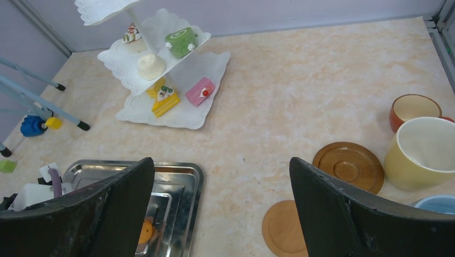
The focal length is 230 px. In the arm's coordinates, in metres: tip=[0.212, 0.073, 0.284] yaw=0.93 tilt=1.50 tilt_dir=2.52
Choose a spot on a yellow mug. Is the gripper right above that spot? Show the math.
Yellow mug: at (427, 152)
Where the gripper would land: (266, 242)
Offset right in the picture ≈ 0.264 m
Offset up in the picture ≈ 0.109 m
Picture right, in the arm's axes = (cos(yaw), sin(yaw)) = (cos(0.93), sin(0.93)) = (0.598, 0.802)
Picture up, in the arm's axes = (-sin(yaw), cos(yaw)) = (-0.802, 0.598)
Move = offset right * picture right + offset up * picture up = 0.264 * (0.598, 0.802) + 0.109 * (-0.802, 0.598) = (0.070, 0.277) m
New position = tip + move = (0.212, 0.073) + (0.070, 0.277) = (0.282, 0.350) m
Distance to move = sqrt(0.070^2 + 0.277^2) = 0.286 m
Lined up (within 0.02 m)? 0.286 >= 0.02, so no
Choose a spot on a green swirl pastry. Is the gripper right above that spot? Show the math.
Green swirl pastry: at (181, 40)
Where the gripper would land: (266, 242)
Offset right in the picture ≈ -0.109 m
Offset up in the picture ≈ 0.322 m
Picture right, in the arm's axes = (cos(yaw), sin(yaw)) = (cos(0.93), sin(0.93)) = (0.598, 0.802)
Picture up, in the arm's axes = (-sin(yaw), cos(yaw)) = (-0.802, 0.598)
Move = offset right * picture right + offset up * picture up = -0.109 * (0.598, 0.802) + 0.322 * (-0.802, 0.598) = (-0.323, 0.105) m
New position = tip + move = (0.212, 0.073) + (-0.323, 0.105) = (-0.111, 0.178) m
Distance to move = sqrt((-0.323)^2 + 0.105^2) = 0.340 m
Lined up (within 0.02 m)? 0.340 >= 0.02, so no
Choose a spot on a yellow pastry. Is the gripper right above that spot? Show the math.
Yellow pastry: at (168, 100)
Where the gripper would land: (266, 242)
Offset right in the picture ≈ -0.199 m
Offset up in the picture ≈ 0.314 m
Picture right, in the arm's axes = (cos(yaw), sin(yaw)) = (cos(0.93), sin(0.93)) = (0.598, 0.802)
Picture up, in the arm's axes = (-sin(yaw), cos(yaw)) = (-0.802, 0.598)
Move = offset right * picture right + offset up * picture up = -0.199 * (0.598, 0.802) + 0.314 * (-0.802, 0.598) = (-0.371, 0.028) m
New position = tip + move = (0.212, 0.073) + (-0.371, 0.028) = (-0.159, 0.101) m
Distance to move = sqrt((-0.371)^2 + 0.028^2) = 0.372 m
Lined up (within 0.02 m)? 0.372 >= 0.02, so no
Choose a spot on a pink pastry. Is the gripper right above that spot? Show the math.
Pink pastry: at (203, 88)
Where the gripper would land: (266, 242)
Offset right in the picture ≈ -0.110 m
Offset up in the picture ≈ 0.325 m
Picture right, in the arm's axes = (cos(yaw), sin(yaw)) = (cos(0.93), sin(0.93)) = (0.598, 0.802)
Picture up, in the arm's axes = (-sin(yaw), cos(yaw)) = (-0.802, 0.598)
Move = offset right * picture right + offset up * picture up = -0.110 * (0.598, 0.802) + 0.325 * (-0.802, 0.598) = (-0.326, 0.106) m
New position = tip + move = (0.212, 0.073) + (-0.326, 0.106) = (-0.114, 0.179) m
Distance to move = sqrt((-0.326)^2 + 0.106^2) = 0.343 m
Lined up (within 0.02 m)? 0.343 >= 0.02, so no
